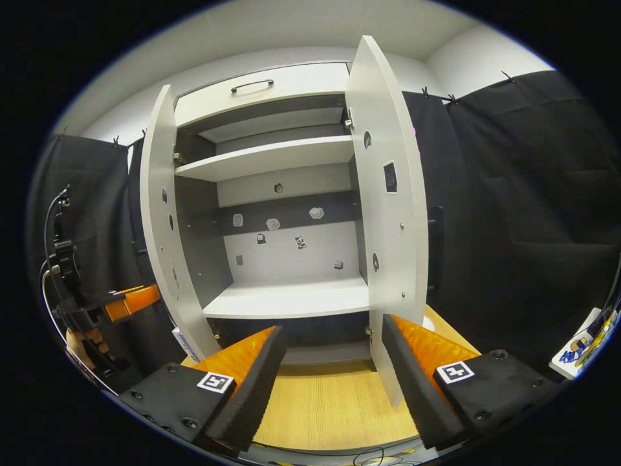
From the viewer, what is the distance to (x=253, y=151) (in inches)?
18.98

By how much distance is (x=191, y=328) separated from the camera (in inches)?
16.23

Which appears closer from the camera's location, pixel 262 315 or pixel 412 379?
pixel 412 379

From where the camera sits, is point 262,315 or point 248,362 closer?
point 248,362

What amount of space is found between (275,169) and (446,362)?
79.9cm

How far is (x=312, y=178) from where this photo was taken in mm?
818

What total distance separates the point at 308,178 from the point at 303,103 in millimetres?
362

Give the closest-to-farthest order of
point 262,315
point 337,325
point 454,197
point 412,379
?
point 412,379 → point 262,315 → point 337,325 → point 454,197

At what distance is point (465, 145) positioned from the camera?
0.92m

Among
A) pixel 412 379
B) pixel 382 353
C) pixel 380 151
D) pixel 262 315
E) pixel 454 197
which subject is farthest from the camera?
pixel 454 197

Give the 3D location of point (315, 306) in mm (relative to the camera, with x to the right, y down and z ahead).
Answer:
(12, 247, 581)

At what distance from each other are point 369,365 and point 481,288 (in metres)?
0.91

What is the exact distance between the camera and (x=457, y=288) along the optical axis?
101.5 centimetres

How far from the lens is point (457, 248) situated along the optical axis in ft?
3.25

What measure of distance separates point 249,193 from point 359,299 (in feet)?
2.07

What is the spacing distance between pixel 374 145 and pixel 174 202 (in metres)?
0.54

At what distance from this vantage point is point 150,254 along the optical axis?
0.35 m

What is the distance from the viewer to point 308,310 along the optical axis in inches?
21.94

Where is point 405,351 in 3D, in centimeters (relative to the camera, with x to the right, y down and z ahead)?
(5.2, 7.5, 8.8)

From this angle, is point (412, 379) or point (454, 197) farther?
point (454, 197)

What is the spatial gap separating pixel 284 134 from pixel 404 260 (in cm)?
76.8

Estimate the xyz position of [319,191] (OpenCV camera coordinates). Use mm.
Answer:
(34, -192, 824)

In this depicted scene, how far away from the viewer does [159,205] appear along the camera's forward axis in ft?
1.32
